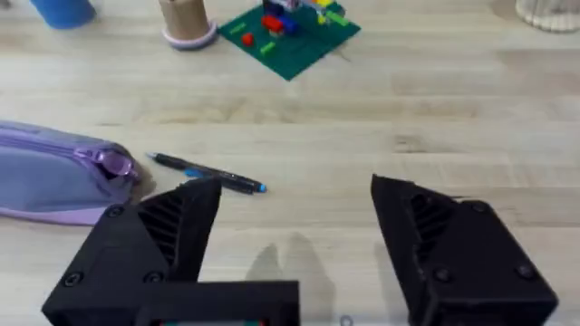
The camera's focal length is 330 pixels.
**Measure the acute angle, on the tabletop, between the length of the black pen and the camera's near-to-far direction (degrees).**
68 degrees

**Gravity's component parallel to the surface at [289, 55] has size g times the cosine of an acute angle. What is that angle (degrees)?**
87 degrees

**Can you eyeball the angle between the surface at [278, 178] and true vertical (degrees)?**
90 degrees

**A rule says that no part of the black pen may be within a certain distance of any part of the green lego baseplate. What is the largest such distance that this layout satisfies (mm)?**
167 millimetres

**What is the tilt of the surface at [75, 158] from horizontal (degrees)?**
37 degrees

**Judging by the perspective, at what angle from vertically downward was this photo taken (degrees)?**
32 degrees

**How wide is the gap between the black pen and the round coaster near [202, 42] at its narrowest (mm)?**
186 millimetres

